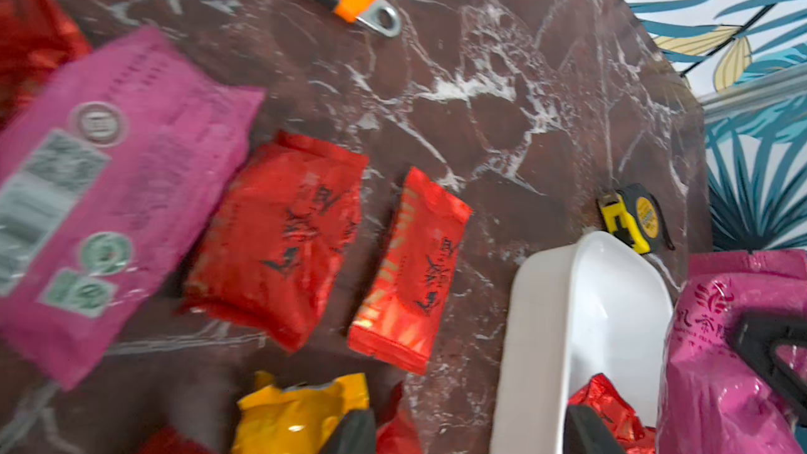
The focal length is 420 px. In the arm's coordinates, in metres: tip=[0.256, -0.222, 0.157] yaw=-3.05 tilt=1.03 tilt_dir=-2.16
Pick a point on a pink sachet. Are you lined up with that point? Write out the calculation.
Pink sachet: at (70, 222)
Spot straight below the gripper: (237, 364)
Gap right in the image ≈ -0.067 m
Gap up in the image ≈ 0.049 m
Image right, in the arm's axes = (cos(yaw), sin(yaw)) = (cos(-3.05), sin(-3.05)) = (-0.996, -0.091)
Image up, in the arm's axes = (-sin(yaw), cos(yaw)) = (0.091, -0.996)
Move = gap right · image right + gap up · image up = -0.067 · (-0.996, -0.091) + 0.049 · (0.091, -0.996) = (0.071, -0.043) m
Goal = tip + move = (0.256, -0.222) + (0.071, -0.043) = (0.327, -0.265) m
Length of the move = √(0.071² + (-0.043)²) = 0.083 m
Lined up (within 0.02 m)? 0.083 ≥ 0.02, so no
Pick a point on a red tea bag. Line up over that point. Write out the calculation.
Red tea bag: at (396, 323)
Spot straight below the gripper: (237, 364)
Gap right in the image ≈ 0.078 m
Gap up in the image ≈ 0.014 m
Image right, in the arm's axes = (cos(yaw), sin(yaw)) = (cos(-3.05), sin(-3.05)) = (-0.996, -0.091)
Image up, in the arm's axes = (-sin(yaw), cos(yaw)) = (0.091, -0.996)
Move = gap right · image right + gap up · image up = 0.078 · (-0.996, -0.091) + 0.014 · (0.091, -0.996) = (-0.076, -0.021) m
Goal = tip + move = (0.256, -0.222) + (-0.076, -0.021) = (0.180, -0.243) m
Length of the move = √((-0.076)² + (-0.021)²) = 0.079 m
Lined up to begin with (within 0.02 m)? 0.079 ≥ 0.02, so no
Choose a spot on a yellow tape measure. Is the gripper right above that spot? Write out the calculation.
Yellow tape measure: at (629, 209)
Spot straight below the gripper: (237, 364)
Gap right in the image ≈ 0.336 m
Gap up in the image ≈ 0.110 m
Image right, in the arm's axes = (cos(yaw), sin(yaw)) = (cos(-3.05), sin(-3.05)) = (-0.996, -0.091)
Image up, in the arm's axes = (-sin(yaw), cos(yaw)) = (0.091, -0.996)
Move = gap right · image right + gap up · image up = 0.336 · (-0.996, -0.091) + 0.110 · (0.091, -0.996) = (-0.325, -0.140) m
Goal = tip + move = (0.256, -0.222) + (-0.325, -0.140) = (-0.069, -0.362) m
Length of the move = √((-0.325)² + (-0.140)²) = 0.354 m
Lined up (within 0.02 m)? 0.354 ≥ 0.02, so no
